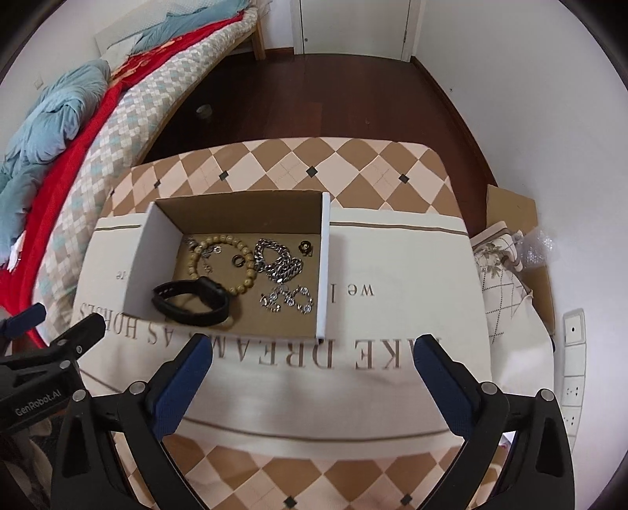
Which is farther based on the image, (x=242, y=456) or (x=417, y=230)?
(x=417, y=230)

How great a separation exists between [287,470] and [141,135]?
0.707 meters

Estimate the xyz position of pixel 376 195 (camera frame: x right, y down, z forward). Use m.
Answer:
(0.078, -0.086, 0.277)

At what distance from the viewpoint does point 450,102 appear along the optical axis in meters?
0.984

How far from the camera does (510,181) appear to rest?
2.135 feet

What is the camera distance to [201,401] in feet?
0.652

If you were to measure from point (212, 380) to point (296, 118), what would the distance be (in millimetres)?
1148

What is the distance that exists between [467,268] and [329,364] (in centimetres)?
18.8

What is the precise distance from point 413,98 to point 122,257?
1.555m

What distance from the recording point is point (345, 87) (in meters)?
1.121

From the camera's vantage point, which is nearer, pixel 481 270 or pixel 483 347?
pixel 483 347

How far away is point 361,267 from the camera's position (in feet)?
0.804

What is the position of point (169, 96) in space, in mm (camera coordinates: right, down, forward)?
(-419, -501, 487)

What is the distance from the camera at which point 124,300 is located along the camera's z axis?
0.543 feet

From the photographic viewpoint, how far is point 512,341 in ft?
1.353

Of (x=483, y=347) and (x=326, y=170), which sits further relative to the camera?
(x=326, y=170)

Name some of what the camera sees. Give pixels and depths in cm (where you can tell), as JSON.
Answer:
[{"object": "black wristband", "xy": [192, 302], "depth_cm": 23.6}, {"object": "open cardboard box", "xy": [324, 255], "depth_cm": 17.4}, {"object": "cream cloth", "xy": [392, 290], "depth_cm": 23.4}, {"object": "white wall", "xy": [549, 117]}, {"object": "wooden bead bracelet", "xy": [219, 245]}]

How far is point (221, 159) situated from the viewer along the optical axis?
1.021ft
